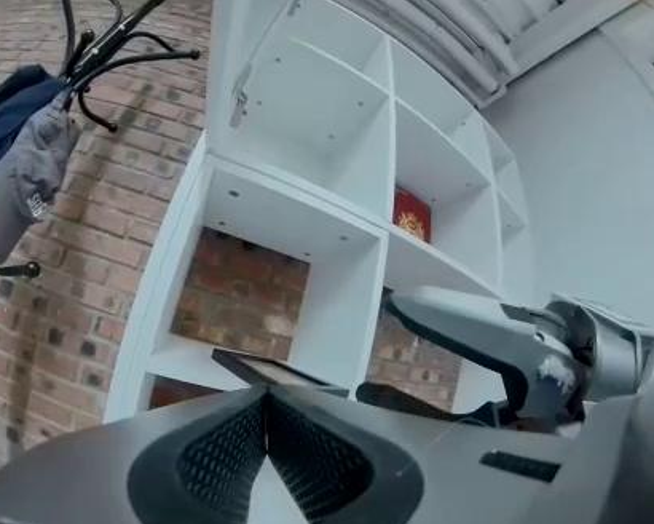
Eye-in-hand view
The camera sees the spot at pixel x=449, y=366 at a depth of 95 cm.
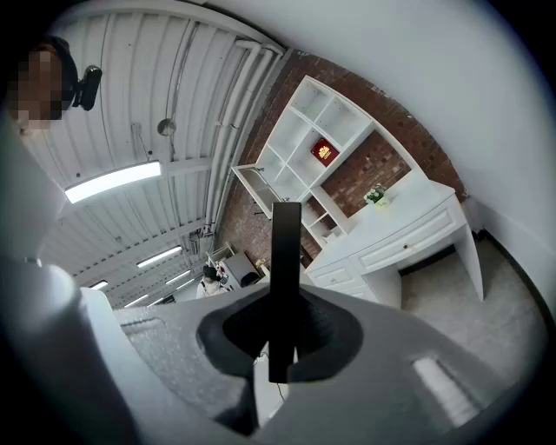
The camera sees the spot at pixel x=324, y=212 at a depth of 147 cm.
